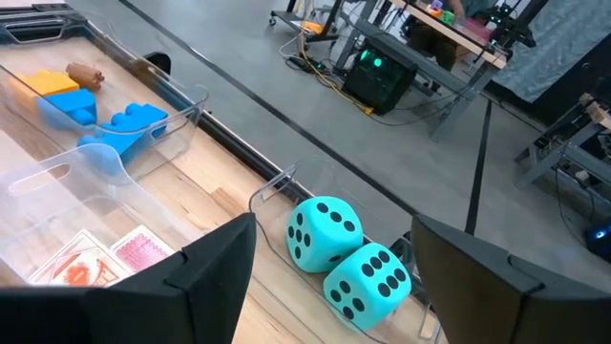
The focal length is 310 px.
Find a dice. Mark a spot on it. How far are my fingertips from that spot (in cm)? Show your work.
Where the fingertips would meet: pixel (335, 225), depth: about 10.9 cm
Dice: pixel (323, 228), depth: about 39.7 cm
Ahead = object depth - fingertip depth = 39.7 - 10.9 = 28.8 cm
Right of the fingertips: about 1.2 cm
Down from the fingertips: about 5.3 cm
Straight-line distance = sqrt(ahead^2 + right^2 + down^2) = sqrt(28.8^2 + 1.2^2 + 5.3^2) = 29.3 cm
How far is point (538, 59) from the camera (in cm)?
468.9
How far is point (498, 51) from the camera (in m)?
2.538
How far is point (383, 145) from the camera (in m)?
2.555
